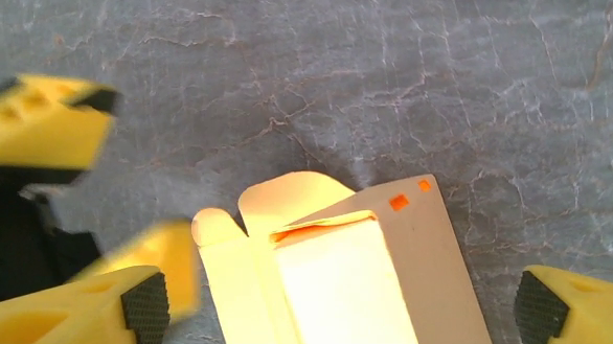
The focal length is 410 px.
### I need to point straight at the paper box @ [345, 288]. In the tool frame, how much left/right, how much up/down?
right: 0.2cm, then down: 2.8cm

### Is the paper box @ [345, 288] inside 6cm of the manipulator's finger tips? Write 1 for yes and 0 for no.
1

